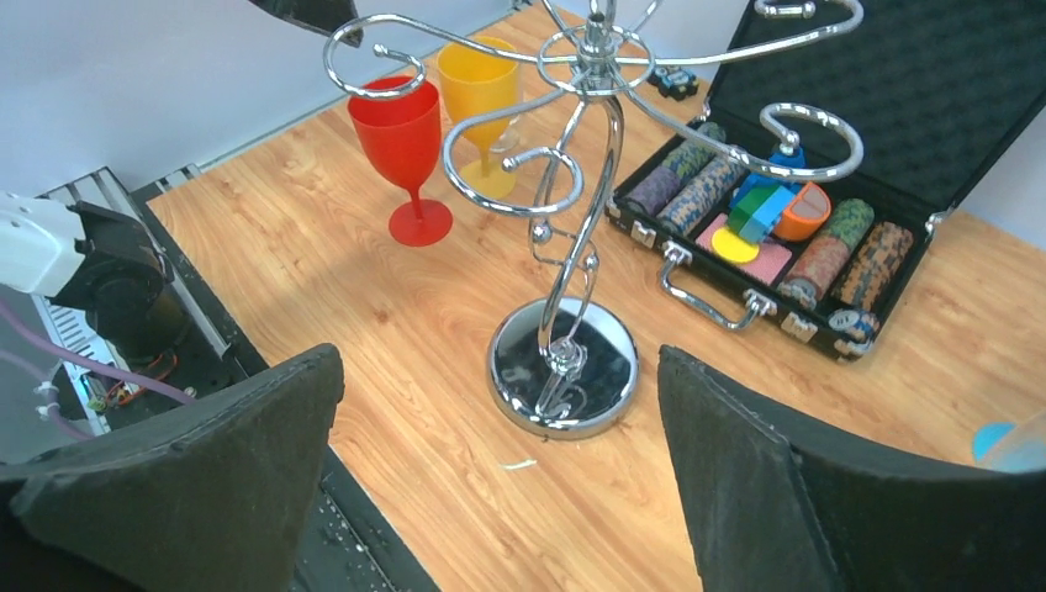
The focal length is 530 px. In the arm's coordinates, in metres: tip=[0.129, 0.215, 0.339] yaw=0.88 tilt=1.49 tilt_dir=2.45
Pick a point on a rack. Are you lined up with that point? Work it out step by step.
Rack: at (543, 370)
Spot straight below the gripper: (518, 554)
Error right in the image ≈ 0.023 m
Error up in the image ≈ 0.153 m
Image right, in the arm's axes = (cos(yaw), sin(yaw)) = (cos(0.88), sin(0.88)) = (0.637, 0.771)
Image up, in the arm's axes = (-sin(yaw), cos(yaw)) = (-0.771, 0.637)
Move = error right × image right + error up × image up = 0.023 × (0.637, 0.771) + 0.153 × (-0.771, 0.637) = (-0.103, 0.115) m
Goal = tip + move = (0.129, 0.215) + (-0.103, 0.115) = (0.026, 0.330) m
Length of the move = √((-0.103)² + 0.115²) = 0.154 m
Lined up (within 0.02 m)? 0.154 ≥ 0.02, so no
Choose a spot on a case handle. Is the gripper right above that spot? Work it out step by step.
Case handle: at (760, 307)
Spot straight below the gripper: (518, 554)
Error right in the image ≈ 0.235 m
Error up in the image ≈ 0.213 m
Image right, in the arm's axes = (cos(yaw), sin(yaw)) = (cos(0.88), sin(0.88)) = (0.637, 0.771)
Image up, in the arm's axes = (-sin(yaw), cos(yaw)) = (-0.771, 0.637)
Move = error right × image right + error up × image up = 0.235 × (0.637, 0.771) + 0.213 × (-0.771, 0.637) = (-0.015, 0.317) m
Goal = tip + move = (0.129, 0.215) + (-0.015, 0.317) = (0.114, 0.532) m
Length of the move = √((-0.015)² + 0.317²) = 0.317 m
Lined up (within 0.02 m)? 0.317 ≥ 0.02, so no
